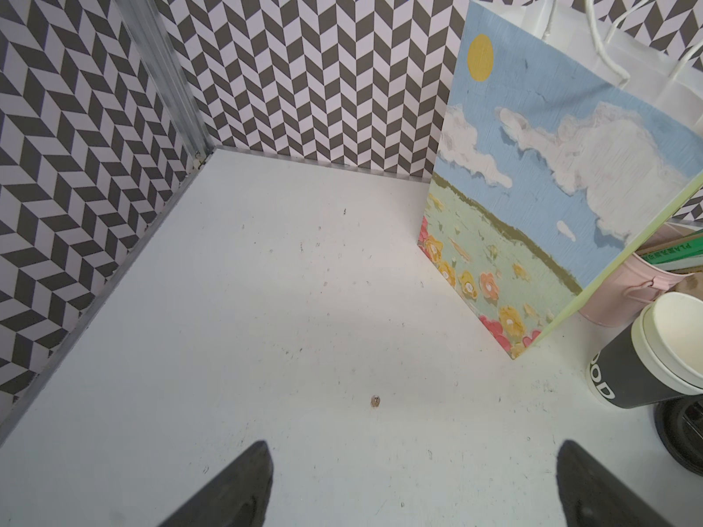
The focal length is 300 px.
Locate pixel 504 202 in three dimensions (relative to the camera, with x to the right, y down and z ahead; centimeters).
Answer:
(15.1, -5.6, 26.9)

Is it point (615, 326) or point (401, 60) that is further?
point (401, 60)

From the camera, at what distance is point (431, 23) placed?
0.408m

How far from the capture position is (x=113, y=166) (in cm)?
48.0

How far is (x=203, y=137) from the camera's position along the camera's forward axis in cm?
59.9

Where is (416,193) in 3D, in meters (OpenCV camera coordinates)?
(0.122, -0.114, 0.523)

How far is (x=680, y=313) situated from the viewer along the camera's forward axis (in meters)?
0.238

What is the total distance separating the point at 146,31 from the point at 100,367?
1.350ft

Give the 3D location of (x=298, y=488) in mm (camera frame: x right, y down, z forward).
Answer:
(-48, 197, 273)

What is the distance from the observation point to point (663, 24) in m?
0.343

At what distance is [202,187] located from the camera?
51.9 centimetres

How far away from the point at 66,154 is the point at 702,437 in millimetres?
789

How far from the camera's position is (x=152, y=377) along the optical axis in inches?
13.63

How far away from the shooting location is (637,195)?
165 mm

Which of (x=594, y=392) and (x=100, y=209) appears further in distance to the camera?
(x=100, y=209)

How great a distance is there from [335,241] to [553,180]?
0.303m

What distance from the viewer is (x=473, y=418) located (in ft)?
0.973

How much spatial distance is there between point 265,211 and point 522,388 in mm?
431

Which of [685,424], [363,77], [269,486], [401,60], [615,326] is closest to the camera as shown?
[269,486]

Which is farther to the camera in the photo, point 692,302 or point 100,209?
point 100,209

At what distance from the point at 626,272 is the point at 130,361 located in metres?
0.567

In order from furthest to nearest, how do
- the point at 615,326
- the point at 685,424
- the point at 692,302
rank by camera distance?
the point at 615,326
the point at 685,424
the point at 692,302

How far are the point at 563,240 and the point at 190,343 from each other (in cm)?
40.1
